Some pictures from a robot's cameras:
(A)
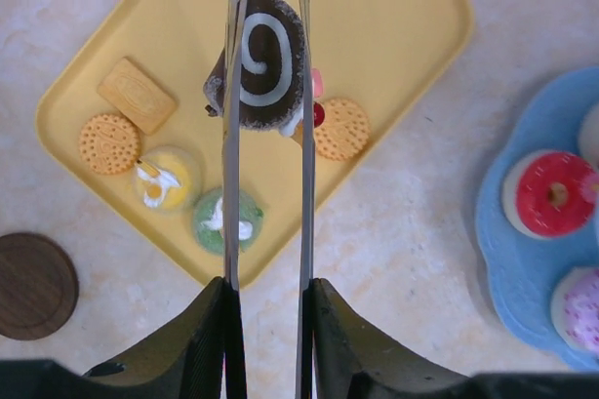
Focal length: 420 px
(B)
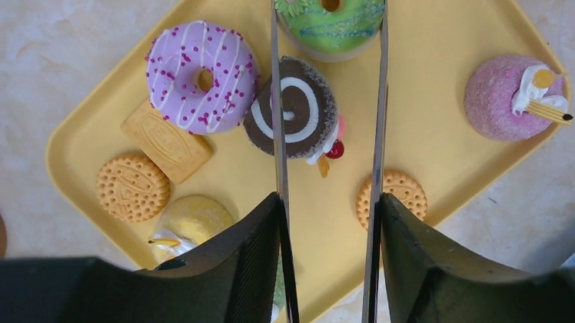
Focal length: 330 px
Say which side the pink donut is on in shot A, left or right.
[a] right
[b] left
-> a
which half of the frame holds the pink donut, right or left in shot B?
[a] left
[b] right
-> a
